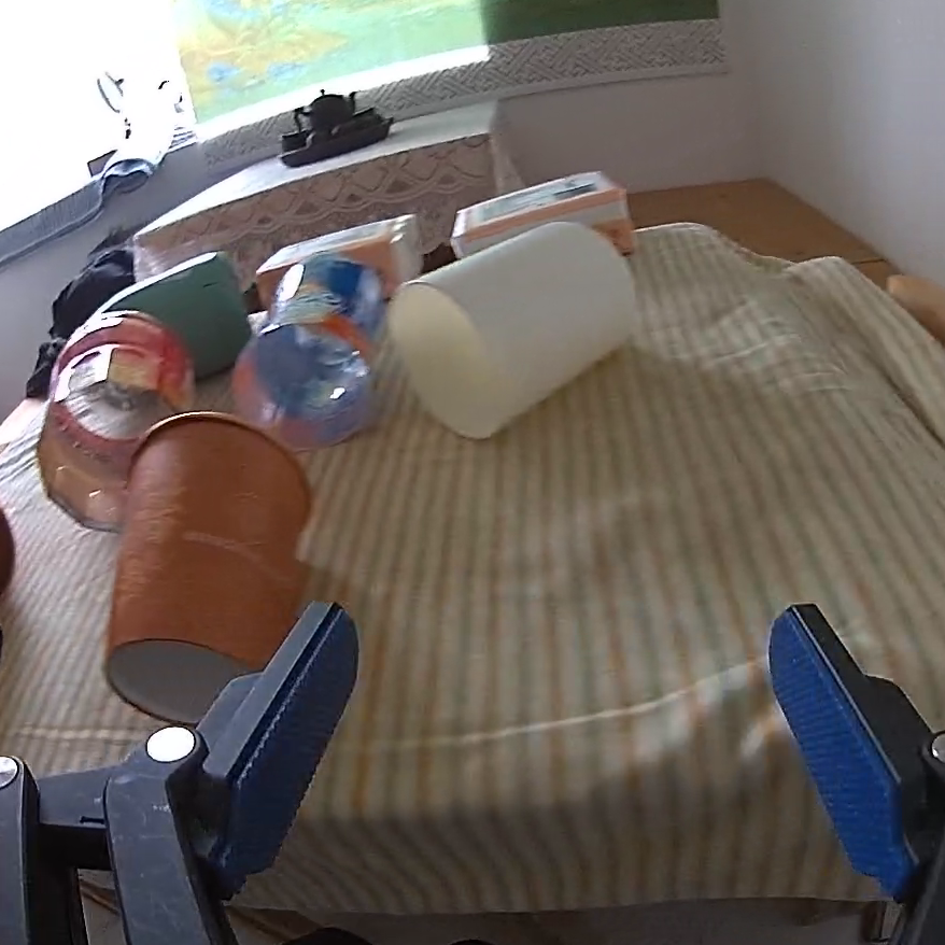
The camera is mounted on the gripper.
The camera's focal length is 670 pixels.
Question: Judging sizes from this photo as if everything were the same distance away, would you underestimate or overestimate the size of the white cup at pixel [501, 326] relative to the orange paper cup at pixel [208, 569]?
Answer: underestimate

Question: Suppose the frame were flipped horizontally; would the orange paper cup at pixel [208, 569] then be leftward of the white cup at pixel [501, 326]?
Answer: no

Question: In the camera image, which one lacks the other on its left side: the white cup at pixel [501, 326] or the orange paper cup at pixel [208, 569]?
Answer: the orange paper cup

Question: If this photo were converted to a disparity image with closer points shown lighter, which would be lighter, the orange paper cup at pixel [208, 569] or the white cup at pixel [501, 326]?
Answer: the orange paper cup

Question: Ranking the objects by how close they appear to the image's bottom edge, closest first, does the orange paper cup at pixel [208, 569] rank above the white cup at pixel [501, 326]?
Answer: yes

